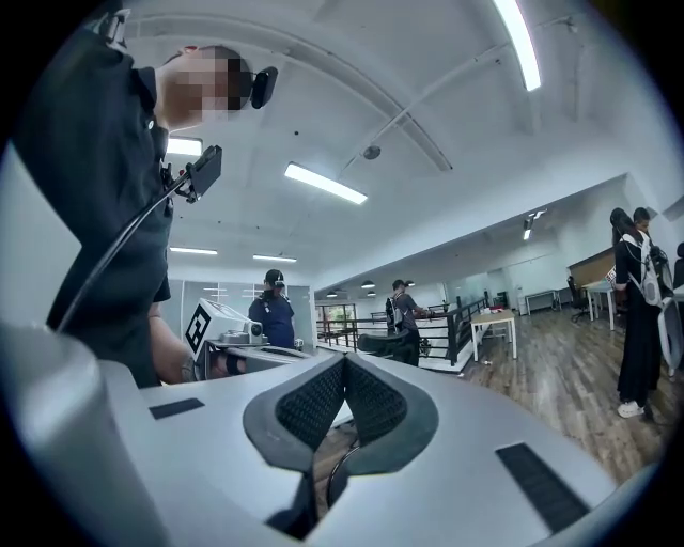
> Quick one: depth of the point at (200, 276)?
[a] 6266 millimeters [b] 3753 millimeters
b
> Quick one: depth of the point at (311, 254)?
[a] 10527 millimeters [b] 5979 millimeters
b
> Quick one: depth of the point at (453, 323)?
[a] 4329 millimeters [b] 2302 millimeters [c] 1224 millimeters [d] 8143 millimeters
b
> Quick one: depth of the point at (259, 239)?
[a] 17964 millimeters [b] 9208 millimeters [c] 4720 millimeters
c
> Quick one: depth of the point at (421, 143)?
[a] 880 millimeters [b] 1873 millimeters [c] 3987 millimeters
b
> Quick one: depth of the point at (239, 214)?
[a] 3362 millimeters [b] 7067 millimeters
a
